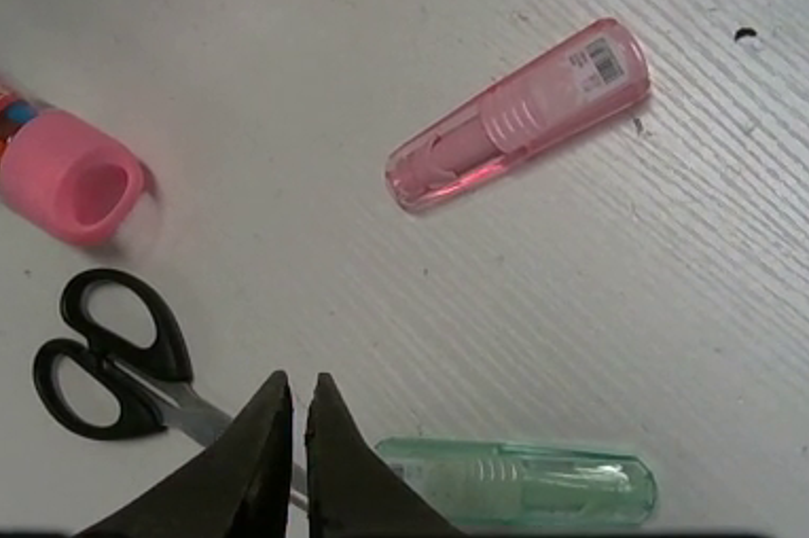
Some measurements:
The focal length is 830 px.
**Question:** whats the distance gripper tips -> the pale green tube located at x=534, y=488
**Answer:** approx. 121 millimetres

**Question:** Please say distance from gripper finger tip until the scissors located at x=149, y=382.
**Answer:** approx. 173 millimetres

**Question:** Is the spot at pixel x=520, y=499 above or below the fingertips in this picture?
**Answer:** below

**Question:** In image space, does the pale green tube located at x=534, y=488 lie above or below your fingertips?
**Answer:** below

